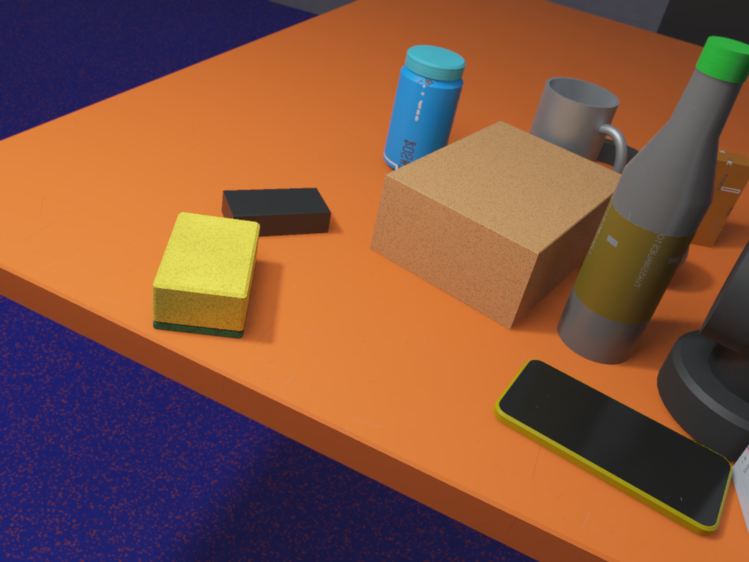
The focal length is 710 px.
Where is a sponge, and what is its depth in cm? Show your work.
Pixel: (206, 276)
Edge pixels: (158, 269), (252, 282)
Apparent size = √((252 - 158)² + (282 - 269)²) = 95 px
Actual size ≈ 6.1 cm
Distance from the camera = focal length · actual size / apparent size = 710 · 6.1 / 95 = 45.6 cm
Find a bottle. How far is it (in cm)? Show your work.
Pixel: (654, 214)
Edge pixels: (579, 354), (742, 43)
Apparent size = √((742 - 579)² + (354 - 43)²) = 351 px
Actual size ≈ 23.3 cm
Distance from the camera = focal length · actual size / apparent size = 710 · 23.3 / 351 = 47.1 cm
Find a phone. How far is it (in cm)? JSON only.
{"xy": [618, 445], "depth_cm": 45.4}
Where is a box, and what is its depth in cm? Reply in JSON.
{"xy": [494, 218], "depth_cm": 53.2}
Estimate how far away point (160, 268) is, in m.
0.468
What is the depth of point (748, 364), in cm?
46.1
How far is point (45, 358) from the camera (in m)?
1.538
